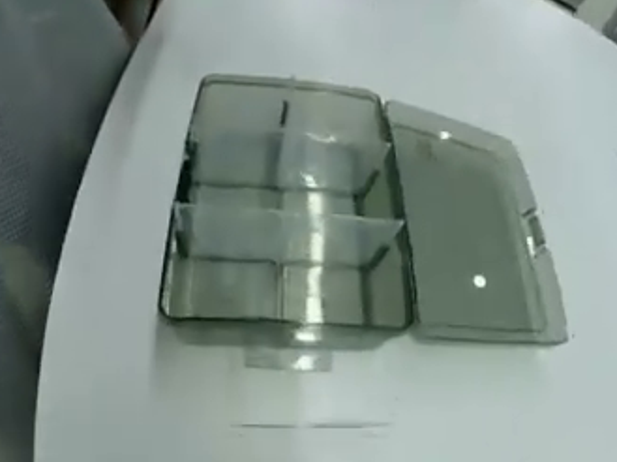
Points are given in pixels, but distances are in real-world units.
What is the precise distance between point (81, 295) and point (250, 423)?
122 mm

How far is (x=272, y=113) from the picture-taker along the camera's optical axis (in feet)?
0.87

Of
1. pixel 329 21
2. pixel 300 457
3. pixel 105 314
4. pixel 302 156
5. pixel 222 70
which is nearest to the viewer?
pixel 300 457

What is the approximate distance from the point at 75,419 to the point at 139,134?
0.20 metres

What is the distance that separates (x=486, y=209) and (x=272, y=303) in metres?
0.16

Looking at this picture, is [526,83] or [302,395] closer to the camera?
[302,395]

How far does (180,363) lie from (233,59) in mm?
262

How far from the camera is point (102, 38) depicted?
28.8 centimetres

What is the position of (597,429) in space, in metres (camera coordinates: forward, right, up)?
(0.209, 0.219, -0.133)

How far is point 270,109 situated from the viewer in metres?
0.26

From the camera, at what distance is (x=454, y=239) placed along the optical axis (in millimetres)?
236

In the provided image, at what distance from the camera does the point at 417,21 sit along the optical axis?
1.423ft

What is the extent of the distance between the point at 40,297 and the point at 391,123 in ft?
0.85

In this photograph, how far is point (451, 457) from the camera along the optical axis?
0.19 meters

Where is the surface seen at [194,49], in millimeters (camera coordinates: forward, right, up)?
(331, -102, 172)

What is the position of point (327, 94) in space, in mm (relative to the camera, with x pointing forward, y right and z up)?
(252, 12, 91)

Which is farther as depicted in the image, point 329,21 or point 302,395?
point 329,21

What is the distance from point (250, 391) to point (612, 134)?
562 mm

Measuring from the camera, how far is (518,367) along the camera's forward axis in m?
0.22

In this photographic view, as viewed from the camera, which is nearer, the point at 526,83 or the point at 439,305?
the point at 439,305

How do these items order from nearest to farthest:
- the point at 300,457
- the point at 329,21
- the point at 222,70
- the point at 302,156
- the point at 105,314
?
the point at 300,457 < the point at 105,314 < the point at 302,156 < the point at 222,70 < the point at 329,21

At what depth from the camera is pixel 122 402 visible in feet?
0.58

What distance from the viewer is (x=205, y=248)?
21.7 cm
